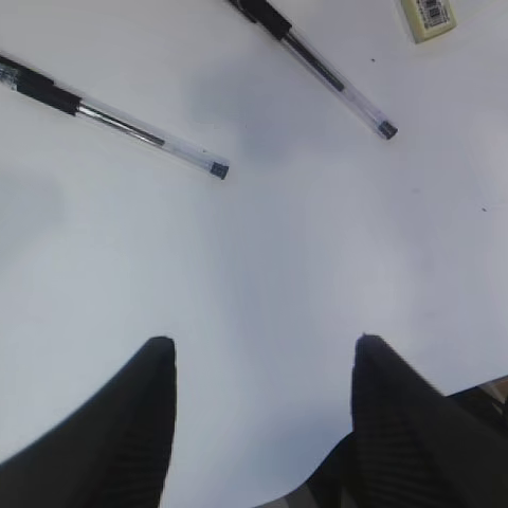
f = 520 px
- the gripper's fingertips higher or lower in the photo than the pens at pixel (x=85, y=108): Lower
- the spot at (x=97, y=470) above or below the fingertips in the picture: Below
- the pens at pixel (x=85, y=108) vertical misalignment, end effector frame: Up: 4 centimetres
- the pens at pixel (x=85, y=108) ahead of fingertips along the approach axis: 18 centimetres
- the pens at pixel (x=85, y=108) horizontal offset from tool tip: Left: 9 centimetres
